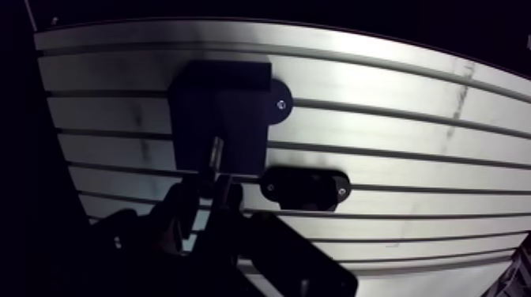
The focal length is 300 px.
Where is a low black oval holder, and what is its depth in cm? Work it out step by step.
Pixel: (304, 189)
Opposite edges: (260, 185), (351, 191)
Size in the image = √((351 - 260)² + (191 - 185)²) = 91 px
Actual size ≈ 10.5 cm
Distance = focal length · actual size / size in the image = 300 · 10.5 / 91 = 34.6 cm
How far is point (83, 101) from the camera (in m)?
0.29
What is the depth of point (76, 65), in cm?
26.3
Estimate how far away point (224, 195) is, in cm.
15.2
